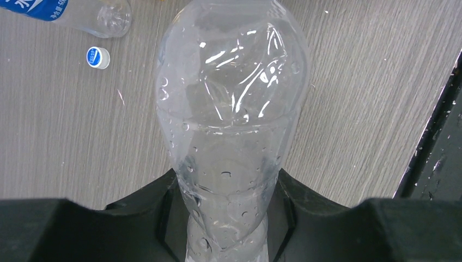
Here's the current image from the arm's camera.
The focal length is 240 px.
> To set a sponge in the opposite half of the image from the wider bottle near 98,16, should the robot put it in the left or right half?
A) right B) left
A
> With a gradient filter shading the lower part of the frame, which of the cap near 98,57 or the wider bottle near 98,16 receives heavier shading?
A) the wider bottle B) the cap
B
